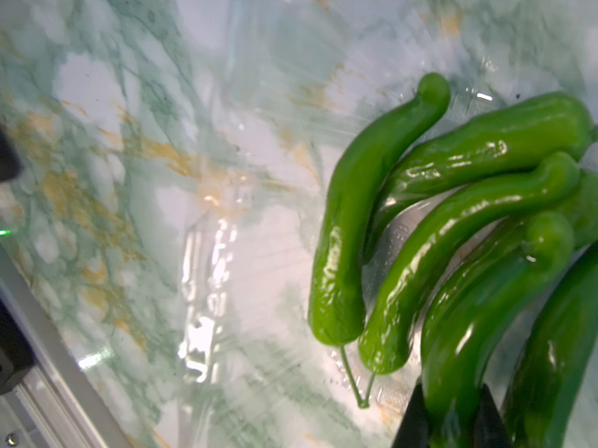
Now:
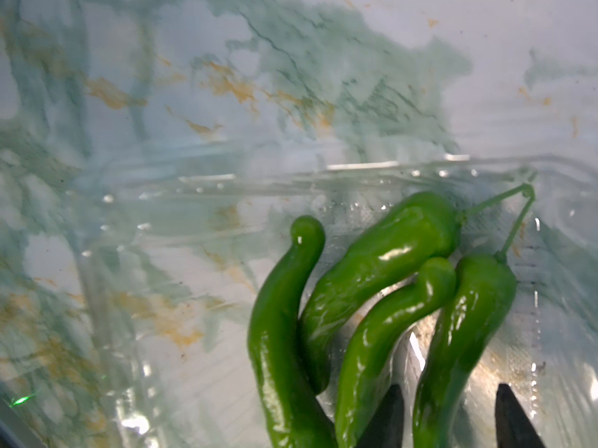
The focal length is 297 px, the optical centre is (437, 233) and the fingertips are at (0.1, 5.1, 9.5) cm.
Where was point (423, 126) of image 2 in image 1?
[558, 57]
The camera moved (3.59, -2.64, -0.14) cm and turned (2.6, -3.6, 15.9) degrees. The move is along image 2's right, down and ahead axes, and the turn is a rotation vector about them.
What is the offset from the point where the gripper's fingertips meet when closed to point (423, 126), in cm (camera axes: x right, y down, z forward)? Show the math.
Match in image 1: (558, 57)
Lens distortion: small
Corrected for the turn = (558, 57) rotated by (-2.6, 3.6, -15.9) degrees = (525, 42)
Shift in x = 525 - 423 = 102 px
Pixels from centre = 525 - 437 = 88 px
Depth = (focal length * move right - pixels from centre * move ahead) / shift = (297 * 3.59 - 88 * (-0.14)) / 102 = (1066.23 - (-12.32)) / 102 = 1078.55 / 102 = 10.6 cm
Right of the camera ~ -0.5 cm
Down from the camera ~ -3.6 cm
Offset = (right, down, depth) - fingertips = (-0.5, -3.6, 10.6) - (0.1, 5.1, 9.5) = (-0.6, -8.7, 1.1) cm
Between the fingers? no
